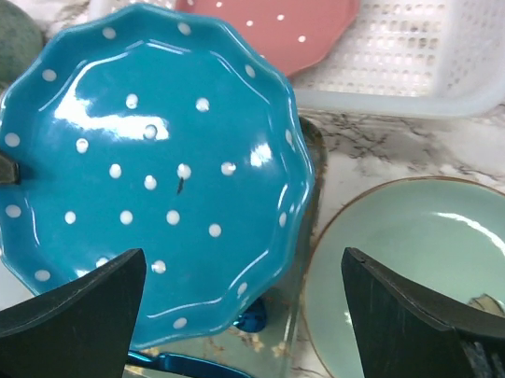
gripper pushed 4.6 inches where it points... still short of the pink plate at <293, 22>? Yes.
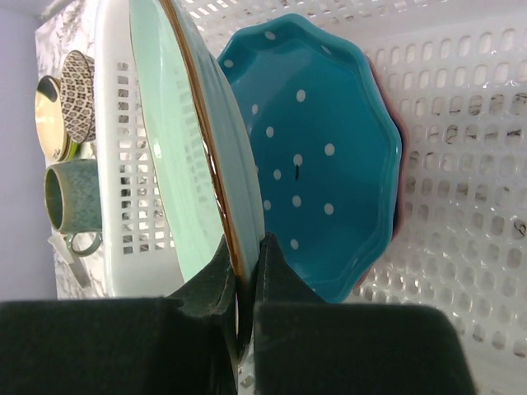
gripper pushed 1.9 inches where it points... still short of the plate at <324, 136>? Yes.
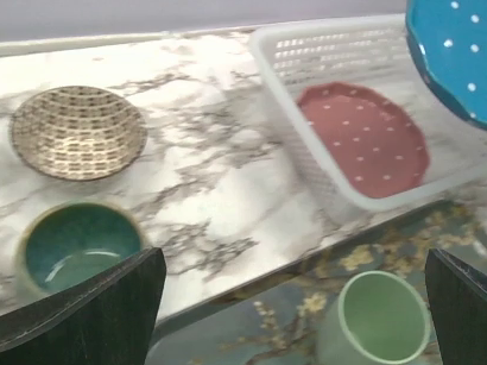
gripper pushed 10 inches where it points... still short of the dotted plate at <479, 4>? Yes.
